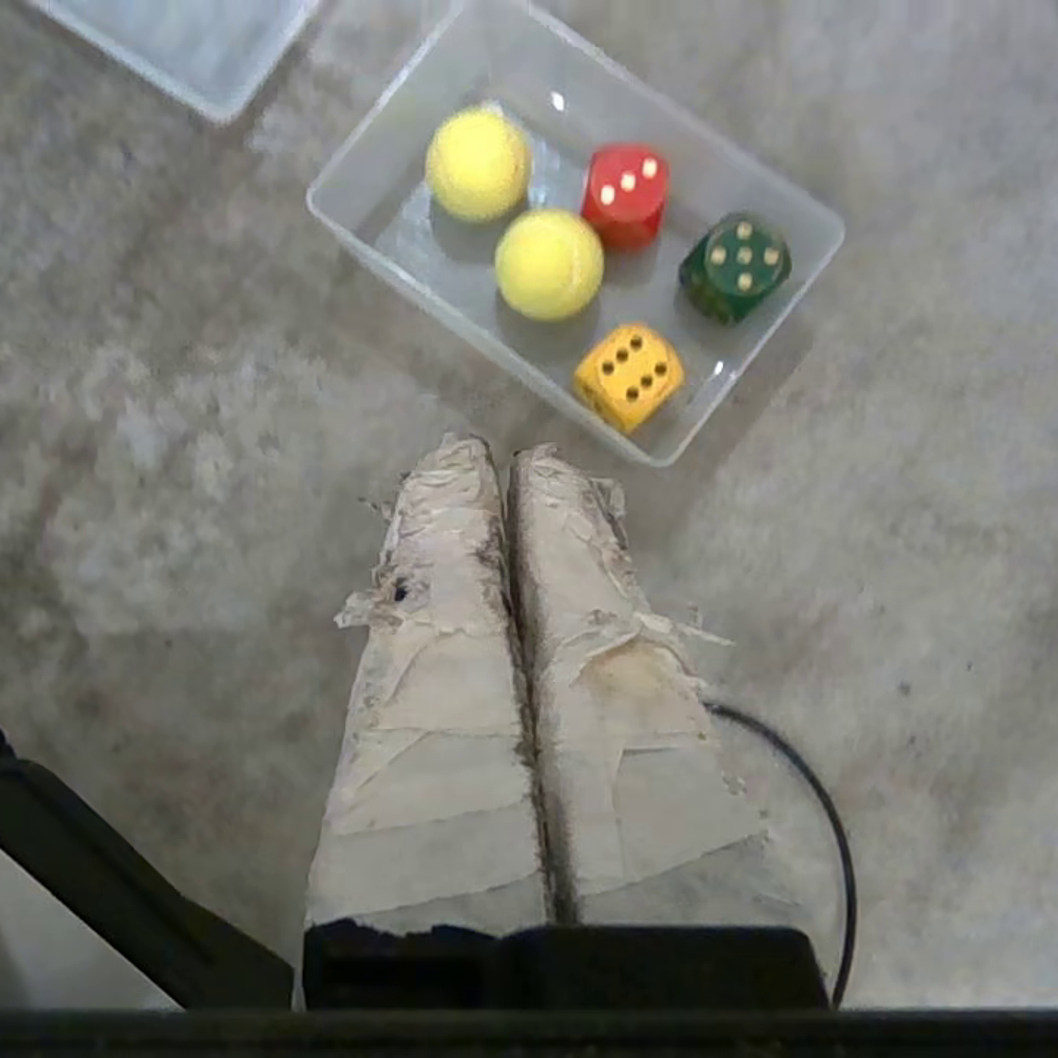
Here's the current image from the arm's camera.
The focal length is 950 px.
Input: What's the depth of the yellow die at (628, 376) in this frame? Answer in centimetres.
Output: 55.0 centimetres
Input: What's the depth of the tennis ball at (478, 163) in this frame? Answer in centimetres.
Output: 56.6 centimetres
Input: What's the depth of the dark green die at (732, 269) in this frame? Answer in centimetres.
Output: 55.2 centimetres
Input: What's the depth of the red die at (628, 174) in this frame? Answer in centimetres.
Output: 56.1 centimetres
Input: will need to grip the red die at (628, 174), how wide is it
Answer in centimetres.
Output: 4.7 centimetres
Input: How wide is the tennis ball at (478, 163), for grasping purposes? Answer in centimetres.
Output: 6.3 centimetres
